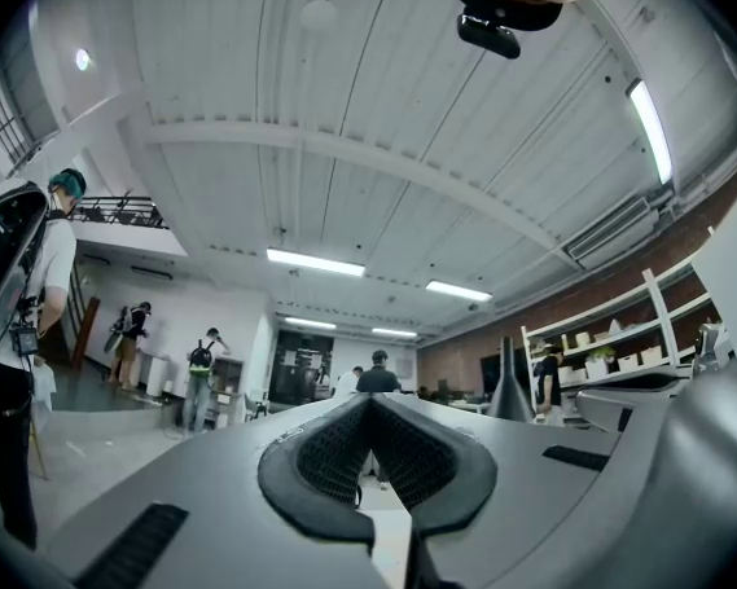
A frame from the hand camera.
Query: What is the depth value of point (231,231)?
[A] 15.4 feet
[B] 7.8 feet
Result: B
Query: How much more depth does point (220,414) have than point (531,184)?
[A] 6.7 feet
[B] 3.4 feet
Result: B
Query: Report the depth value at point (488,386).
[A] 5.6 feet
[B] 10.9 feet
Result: B
